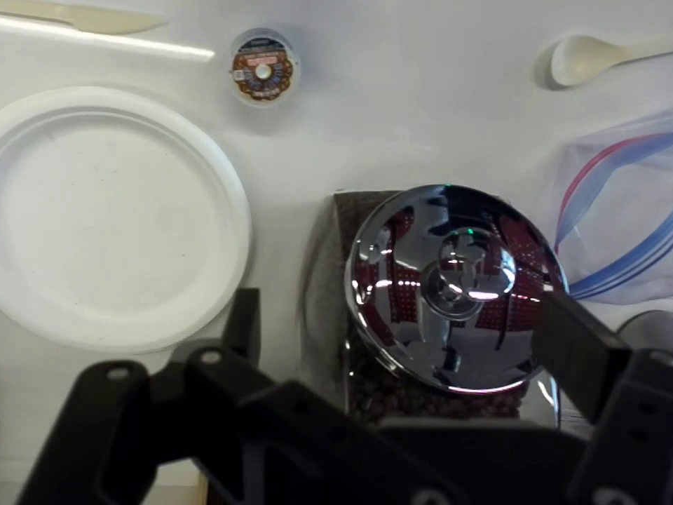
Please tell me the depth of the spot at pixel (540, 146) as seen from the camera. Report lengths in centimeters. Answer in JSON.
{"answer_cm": 44.0}
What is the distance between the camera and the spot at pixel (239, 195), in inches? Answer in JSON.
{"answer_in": 15.6}
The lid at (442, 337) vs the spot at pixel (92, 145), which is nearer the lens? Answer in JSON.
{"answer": "lid at (442, 337)"}
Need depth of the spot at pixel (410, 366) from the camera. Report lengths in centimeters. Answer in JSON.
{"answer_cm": 27.8}
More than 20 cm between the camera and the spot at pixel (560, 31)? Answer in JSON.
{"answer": true}
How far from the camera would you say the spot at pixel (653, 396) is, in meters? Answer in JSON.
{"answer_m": 0.099}
